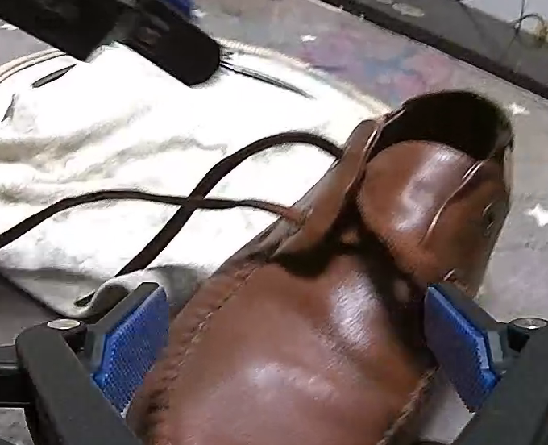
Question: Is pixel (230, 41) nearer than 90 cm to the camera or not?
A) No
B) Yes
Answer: B

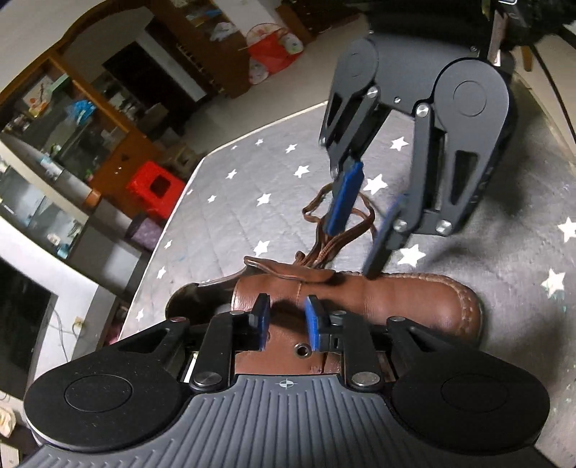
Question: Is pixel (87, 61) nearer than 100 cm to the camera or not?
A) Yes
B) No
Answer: B

